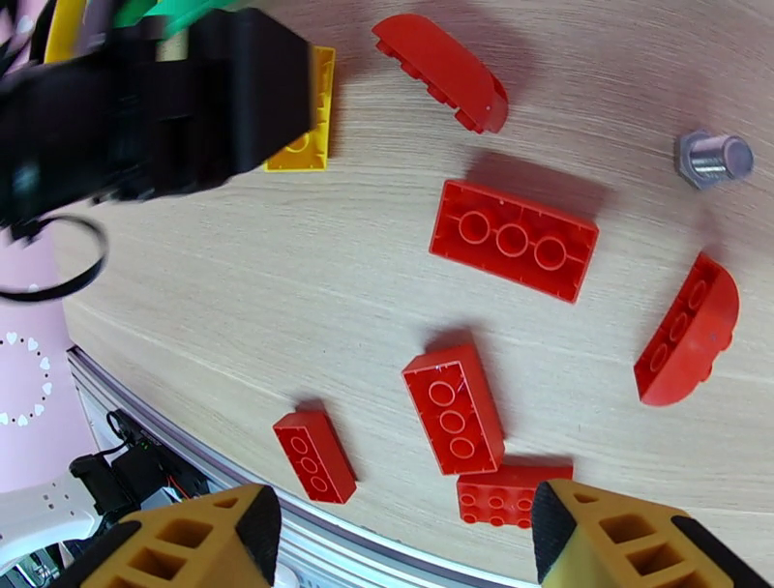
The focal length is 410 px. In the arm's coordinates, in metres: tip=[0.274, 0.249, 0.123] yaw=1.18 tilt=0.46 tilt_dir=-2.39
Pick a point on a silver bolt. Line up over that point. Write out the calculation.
Silver bolt: pixel (713, 158)
Where the gripper would land: (504, 343)
Offset right in the picture ≈ 0.082 m
Offset up in the picture ≈ 0.091 m
Picture right, in the arm's axes = (cos(yaw), sin(yaw)) = (cos(1.18), sin(1.18)) = (0.381, 0.925)
Picture up, in the arm's axes = (-sin(yaw), cos(yaw)) = (-0.925, 0.381)
Move = offset right * picture right + offset up * picture up = 0.082 * (0.381, 0.925) + 0.091 * (-0.925, 0.381) = (-0.053, 0.111) m
New position = tip + move = (0.274, 0.249) + (-0.053, 0.111) = (0.221, 0.360) m
Distance to move = sqrt((-0.053)^2 + 0.111^2) = 0.123 m
Lined up before the move (within 0.02 m)? 0.123 >= 0.02, so no
